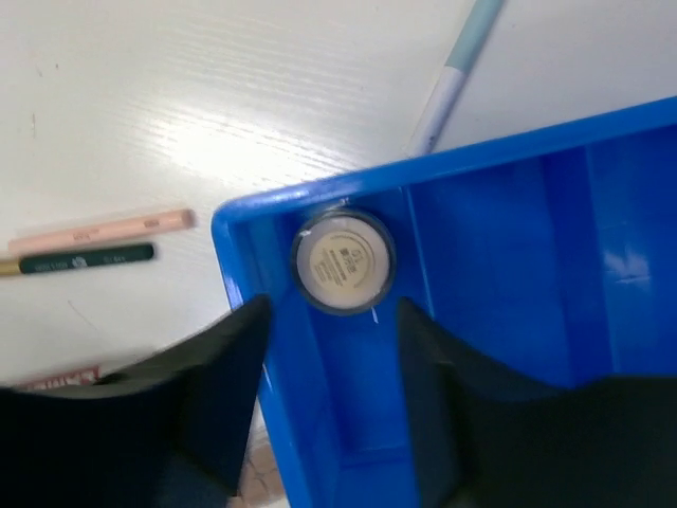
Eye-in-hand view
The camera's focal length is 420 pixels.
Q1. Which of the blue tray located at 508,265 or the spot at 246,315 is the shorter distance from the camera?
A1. The spot at 246,315

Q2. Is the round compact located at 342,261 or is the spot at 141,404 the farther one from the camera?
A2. The round compact located at 342,261

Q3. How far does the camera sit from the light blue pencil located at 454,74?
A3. About 240 mm

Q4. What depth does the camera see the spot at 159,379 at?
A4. About 75 mm

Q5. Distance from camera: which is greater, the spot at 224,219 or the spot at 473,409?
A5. The spot at 224,219

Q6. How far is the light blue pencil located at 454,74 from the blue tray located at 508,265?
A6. About 119 mm

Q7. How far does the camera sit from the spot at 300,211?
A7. About 262 mm

